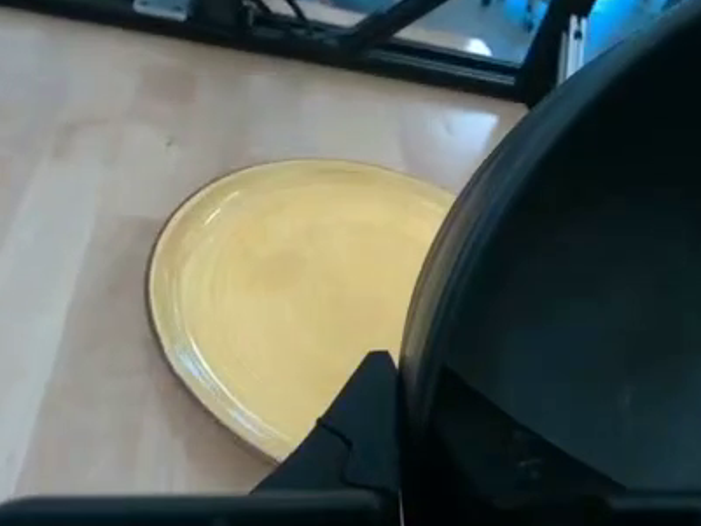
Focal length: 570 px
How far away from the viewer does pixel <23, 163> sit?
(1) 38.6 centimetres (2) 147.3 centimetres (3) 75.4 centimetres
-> (1)
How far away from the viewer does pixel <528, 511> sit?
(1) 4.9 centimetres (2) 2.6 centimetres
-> (1)
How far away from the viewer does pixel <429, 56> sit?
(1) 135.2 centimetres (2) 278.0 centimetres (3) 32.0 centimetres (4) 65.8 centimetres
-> (4)
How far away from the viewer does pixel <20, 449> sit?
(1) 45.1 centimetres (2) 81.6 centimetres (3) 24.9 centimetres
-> (3)
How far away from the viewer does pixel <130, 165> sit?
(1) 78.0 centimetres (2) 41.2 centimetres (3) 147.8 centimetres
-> (2)
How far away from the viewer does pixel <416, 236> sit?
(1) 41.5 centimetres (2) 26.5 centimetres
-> (1)
